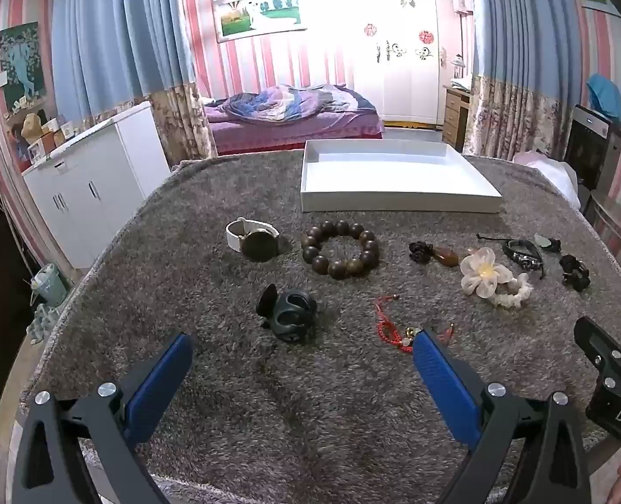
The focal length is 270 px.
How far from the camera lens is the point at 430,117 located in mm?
3213

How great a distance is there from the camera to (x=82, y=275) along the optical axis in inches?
55.23

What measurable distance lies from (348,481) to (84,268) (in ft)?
6.650

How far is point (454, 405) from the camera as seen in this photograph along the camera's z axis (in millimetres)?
70

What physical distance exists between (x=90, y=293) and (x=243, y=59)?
419.4 centimetres

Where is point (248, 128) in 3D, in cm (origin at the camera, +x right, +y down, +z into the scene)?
(-52.6, -107.7, 211.2)

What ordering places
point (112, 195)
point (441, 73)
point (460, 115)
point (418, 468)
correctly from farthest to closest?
point (441, 73) > point (460, 115) > point (112, 195) > point (418, 468)

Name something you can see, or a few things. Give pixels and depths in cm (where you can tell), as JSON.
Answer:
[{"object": "amber pendant", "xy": [449, 257], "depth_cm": 29.1}, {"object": "white cabinet", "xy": [84, 178], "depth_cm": 95.1}, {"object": "brown bead bracelet", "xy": [340, 255]}, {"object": "white-strap watch", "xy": [252, 238], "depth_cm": 30.4}, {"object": "red cord bracelet", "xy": [391, 330]}, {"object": "empty white tray", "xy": [397, 199], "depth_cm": 36.9}]

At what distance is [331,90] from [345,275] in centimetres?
309.4

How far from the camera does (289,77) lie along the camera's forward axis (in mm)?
3413

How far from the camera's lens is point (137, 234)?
1.270ft

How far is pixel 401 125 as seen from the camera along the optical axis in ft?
10.952

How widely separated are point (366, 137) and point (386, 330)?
7.350 feet

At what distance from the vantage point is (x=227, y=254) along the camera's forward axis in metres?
0.330

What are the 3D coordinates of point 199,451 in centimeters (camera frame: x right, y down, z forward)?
(-8.6, 15.6, 15.3)

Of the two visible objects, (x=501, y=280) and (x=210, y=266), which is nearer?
(x=501, y=280)

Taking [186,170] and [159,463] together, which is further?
[186,170]

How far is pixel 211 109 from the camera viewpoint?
241.6 cm
